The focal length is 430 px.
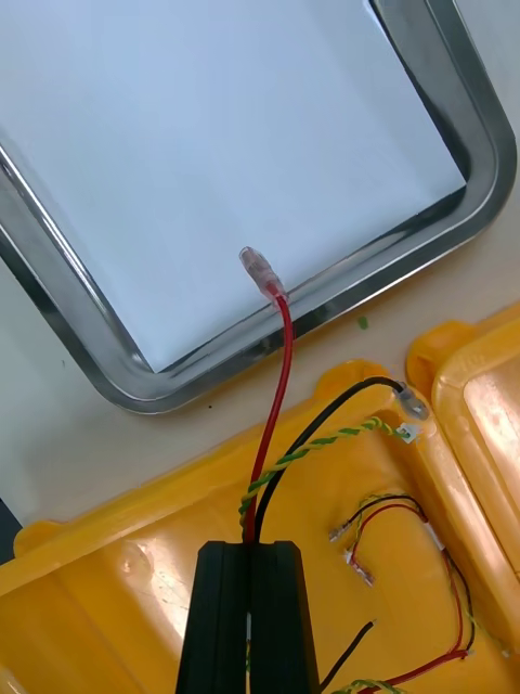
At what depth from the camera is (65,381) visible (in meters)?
0.285

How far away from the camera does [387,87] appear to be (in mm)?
227

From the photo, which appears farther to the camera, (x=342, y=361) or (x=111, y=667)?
(x=111, y=667)

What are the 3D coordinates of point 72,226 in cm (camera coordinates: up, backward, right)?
(7.2, -25.4, -10.7)

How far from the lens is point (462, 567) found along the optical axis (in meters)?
0.289

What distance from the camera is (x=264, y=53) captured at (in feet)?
0.743

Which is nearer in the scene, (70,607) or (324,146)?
(324,146)

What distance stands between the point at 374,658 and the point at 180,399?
25.5 centimetres

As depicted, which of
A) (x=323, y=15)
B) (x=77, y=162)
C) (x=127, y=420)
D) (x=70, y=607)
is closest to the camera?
(x=323, y=15)

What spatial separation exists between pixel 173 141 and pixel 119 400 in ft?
0.494

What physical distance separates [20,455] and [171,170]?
22.1cm

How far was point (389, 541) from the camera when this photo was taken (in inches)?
11.57

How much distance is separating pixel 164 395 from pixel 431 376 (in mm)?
156

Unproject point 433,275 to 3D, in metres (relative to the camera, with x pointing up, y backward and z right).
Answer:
(0.042, -0.254, 0.109)

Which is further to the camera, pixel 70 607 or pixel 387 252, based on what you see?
pixel 70 607

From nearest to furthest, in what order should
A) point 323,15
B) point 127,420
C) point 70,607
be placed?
point 323,15 → point 127,420 → point 70,607

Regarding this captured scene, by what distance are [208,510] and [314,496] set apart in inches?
2.91

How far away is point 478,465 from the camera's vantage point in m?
0.210

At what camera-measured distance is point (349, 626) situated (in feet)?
1.025

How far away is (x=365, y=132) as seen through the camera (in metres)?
0.233

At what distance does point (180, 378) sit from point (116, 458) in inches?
3.49

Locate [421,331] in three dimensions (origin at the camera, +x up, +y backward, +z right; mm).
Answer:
(10, -262, 105)

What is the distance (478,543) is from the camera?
21.9cm
